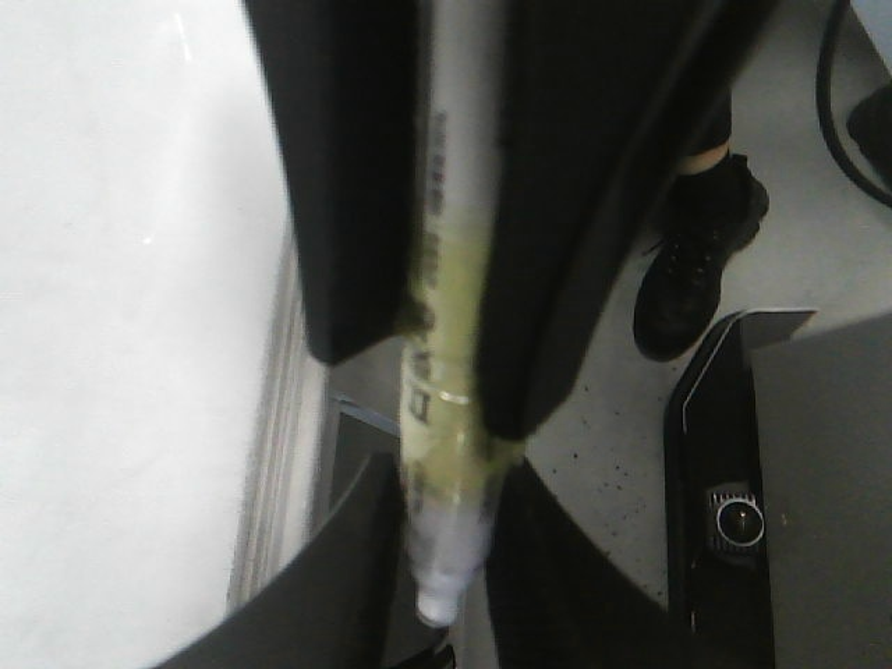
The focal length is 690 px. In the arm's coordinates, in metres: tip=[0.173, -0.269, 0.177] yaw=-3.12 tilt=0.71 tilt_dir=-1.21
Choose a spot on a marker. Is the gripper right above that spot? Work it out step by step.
Marker: pixel (445, 418)
Going straight down, the gripper lands at: (444, 502)
Error right in the picture: about 0.009 m
Error up in the picture: about 0.009 m
Picture right, in the arm's axes = (cos(yaw), sin(yaw)) = (cos(-3.12), sin(-3.12)) = (-1.000, -0.022)
Picture up, in the arm's axes = (-sin(yaw), cos(yaw)) = (0.022, -1.000)
Move = error right * picture right + error up * picture up = 0.009 * (-1.000, -0.022) + 0.009 * (0.022, -1.000) = (-0.009, -0.009) m
Goal = tip + move = (0.173, -0.269) + (-0.009, -0.009) = (0.164, -0.278) m
Distance to move = sqrt((-0.009)^2 + (-0.009)^2) = 0.013 m
Lined up (within 0.02 m)? 0.013 < 0.02, so yes
